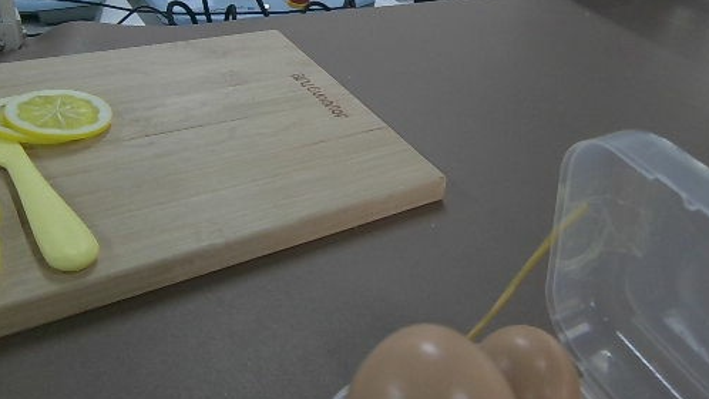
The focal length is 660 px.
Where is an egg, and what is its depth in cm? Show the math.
Location: (427, 392)
Endpoints: (349, 387), (510, 387)
Size in the image = 510 - 349 = 161 px
Physical size ~ 3.8 cm
Distance = focal length * physical size / size in the image = 660 * 3.8 / 161 = 15.6 cm
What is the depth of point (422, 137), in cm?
46.8
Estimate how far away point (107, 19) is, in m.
0.835
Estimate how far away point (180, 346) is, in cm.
28.7
